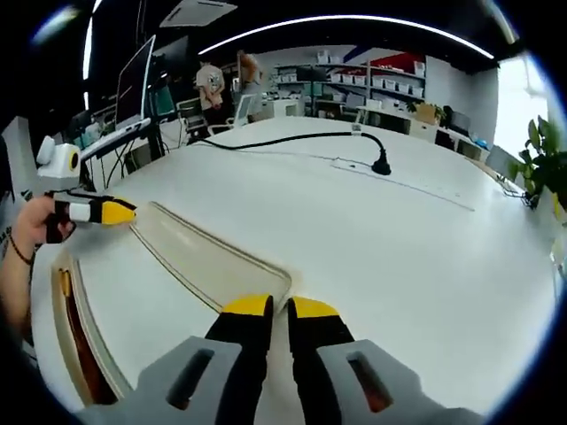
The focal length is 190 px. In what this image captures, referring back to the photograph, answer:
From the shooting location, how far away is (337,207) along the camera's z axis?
0.677 feet

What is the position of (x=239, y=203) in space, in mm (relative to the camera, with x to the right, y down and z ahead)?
(-50, -11, 221)

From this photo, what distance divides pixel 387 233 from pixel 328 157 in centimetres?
21.6

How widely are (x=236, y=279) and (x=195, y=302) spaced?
37 mm

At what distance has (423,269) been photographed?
12.5 centimetres

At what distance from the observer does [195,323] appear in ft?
0.34

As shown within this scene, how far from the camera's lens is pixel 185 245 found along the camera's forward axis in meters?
0.16

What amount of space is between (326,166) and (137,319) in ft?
1.07

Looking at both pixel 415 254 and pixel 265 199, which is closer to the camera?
pixel 415 254

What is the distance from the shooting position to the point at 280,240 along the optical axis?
0.552 ft

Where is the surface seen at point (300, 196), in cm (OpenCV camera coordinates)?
(2.4, -2.0, 22.8)

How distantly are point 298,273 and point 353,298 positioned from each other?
4.7cm

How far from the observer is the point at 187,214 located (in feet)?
0.67

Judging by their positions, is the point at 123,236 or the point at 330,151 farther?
the point at 330,151

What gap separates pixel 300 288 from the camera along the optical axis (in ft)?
0.42

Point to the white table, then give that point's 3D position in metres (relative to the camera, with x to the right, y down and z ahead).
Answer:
(425,257), at (0.139, 0.043, 0.136)

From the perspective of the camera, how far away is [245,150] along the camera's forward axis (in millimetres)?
397

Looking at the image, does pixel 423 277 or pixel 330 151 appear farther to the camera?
pixel 330 151
